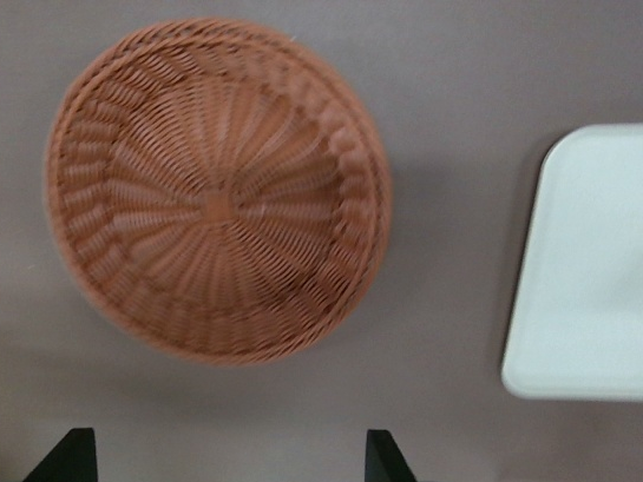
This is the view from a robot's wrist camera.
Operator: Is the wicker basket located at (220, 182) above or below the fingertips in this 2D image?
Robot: above
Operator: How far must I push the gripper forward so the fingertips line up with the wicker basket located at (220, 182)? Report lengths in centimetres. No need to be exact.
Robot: 27 centimetres
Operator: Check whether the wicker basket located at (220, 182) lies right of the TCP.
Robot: no
